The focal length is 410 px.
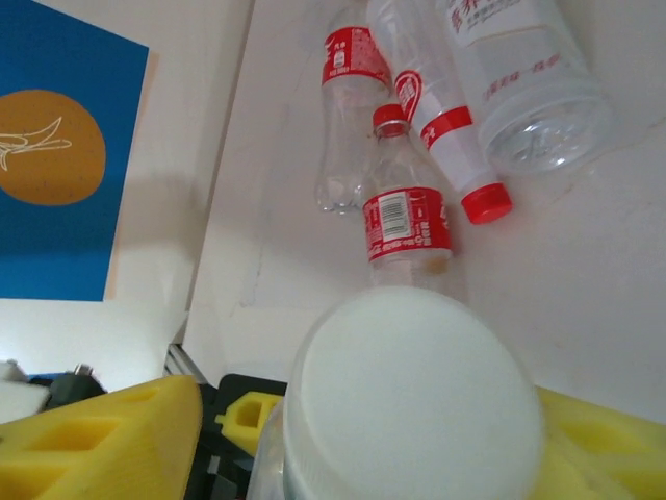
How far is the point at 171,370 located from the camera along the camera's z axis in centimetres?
73.0

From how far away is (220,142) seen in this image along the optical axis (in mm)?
720

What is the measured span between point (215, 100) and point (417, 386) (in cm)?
73.0

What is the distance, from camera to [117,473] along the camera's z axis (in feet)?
0.201

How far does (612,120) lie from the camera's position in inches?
8.97

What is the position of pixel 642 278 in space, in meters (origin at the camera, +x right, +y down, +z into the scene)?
(0.170, 0.016, 0.220)

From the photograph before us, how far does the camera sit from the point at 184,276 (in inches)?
29.32

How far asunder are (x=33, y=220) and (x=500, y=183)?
62.4 centimetres

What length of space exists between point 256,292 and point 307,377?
48.3cm

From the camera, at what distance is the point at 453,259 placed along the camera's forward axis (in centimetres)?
31.4

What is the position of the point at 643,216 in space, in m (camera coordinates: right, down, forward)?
(0.173, -0.019, 0.223)

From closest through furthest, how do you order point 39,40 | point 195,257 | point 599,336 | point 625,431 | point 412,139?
point 625,431
point 599,336
point 412,139
point 39,40
point 195,257

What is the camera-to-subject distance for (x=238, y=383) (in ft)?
0.584

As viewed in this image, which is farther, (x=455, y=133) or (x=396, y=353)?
(x=455, y=133)

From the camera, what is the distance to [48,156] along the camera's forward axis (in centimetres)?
57.7

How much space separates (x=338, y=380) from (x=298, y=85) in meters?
0.510

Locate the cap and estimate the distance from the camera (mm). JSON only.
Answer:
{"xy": [416, 396], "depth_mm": 65}

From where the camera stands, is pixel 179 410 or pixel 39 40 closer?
pixel 179 410
